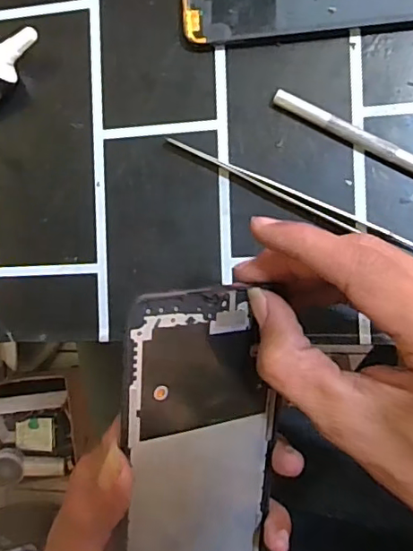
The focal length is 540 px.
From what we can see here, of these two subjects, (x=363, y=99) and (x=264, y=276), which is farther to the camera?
(x=363, y=99)

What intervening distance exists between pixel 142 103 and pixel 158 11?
52 millimetres

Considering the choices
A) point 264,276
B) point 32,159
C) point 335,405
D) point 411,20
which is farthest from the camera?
point 32,159

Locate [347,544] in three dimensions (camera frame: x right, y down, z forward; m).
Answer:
(0.090, 0.172, 0.352)

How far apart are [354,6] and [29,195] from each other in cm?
20.4

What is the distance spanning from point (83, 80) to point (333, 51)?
13.8 centimetres

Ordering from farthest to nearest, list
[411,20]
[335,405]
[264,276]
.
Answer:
[411,20]
[264,276]
[335,405]

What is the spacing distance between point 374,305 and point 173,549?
0.464 feet

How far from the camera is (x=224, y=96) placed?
29.5 cm

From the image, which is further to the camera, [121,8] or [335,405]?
[121,8]

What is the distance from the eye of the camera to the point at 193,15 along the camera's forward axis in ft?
0.966

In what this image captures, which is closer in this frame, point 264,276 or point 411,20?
point 264,276

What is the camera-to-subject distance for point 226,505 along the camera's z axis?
248mm

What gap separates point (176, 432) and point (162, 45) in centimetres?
20.8

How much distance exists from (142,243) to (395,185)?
13.7cm

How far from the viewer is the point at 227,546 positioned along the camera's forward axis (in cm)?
25.4

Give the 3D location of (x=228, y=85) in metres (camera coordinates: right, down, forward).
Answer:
(0.011, -0.103, 0.295)

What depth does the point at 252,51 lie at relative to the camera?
0.292 meters

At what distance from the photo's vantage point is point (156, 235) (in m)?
0.302

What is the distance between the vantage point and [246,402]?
9.25 inches

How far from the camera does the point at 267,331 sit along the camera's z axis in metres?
0.208

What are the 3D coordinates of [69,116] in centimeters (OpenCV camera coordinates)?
(-7.9, -9.1, 30.7)

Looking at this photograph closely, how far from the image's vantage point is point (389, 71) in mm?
283
